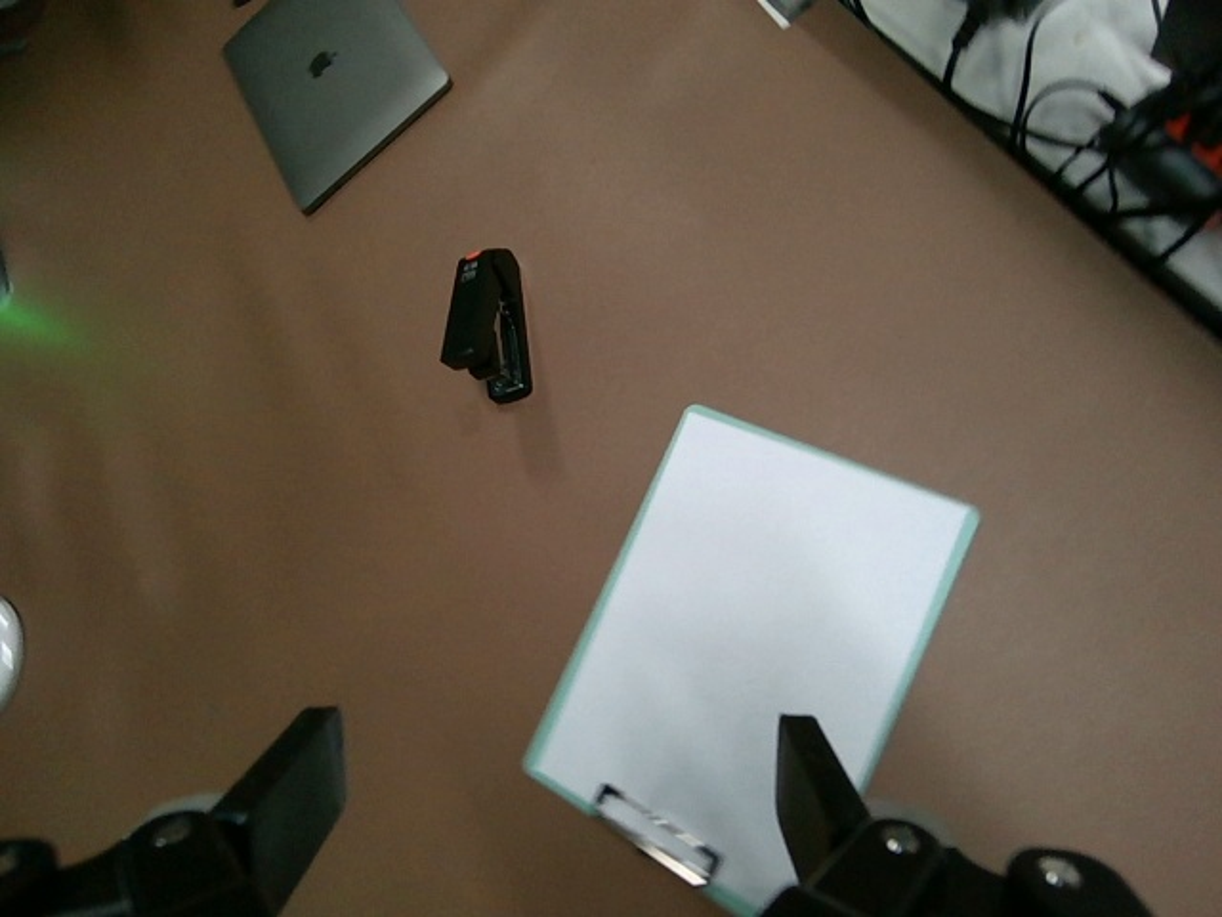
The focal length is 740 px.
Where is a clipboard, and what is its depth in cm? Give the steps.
Location: (778, 583)
Endpoints: (654, 859), (840, 459)
Size in the image = sqrt((840 - 654)^2 + (859 - 459)^2) = 441 px
Actual size: about 30.7 cm
Distance from the camera = focal length * actual size / size in the image = 740 * 30.7 / 441 = 51.5 cm
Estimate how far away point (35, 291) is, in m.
0.926
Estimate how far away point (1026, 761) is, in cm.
44.8
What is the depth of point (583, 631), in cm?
56.8
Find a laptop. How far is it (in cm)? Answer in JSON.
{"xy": [337, 75], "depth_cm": 80.1}
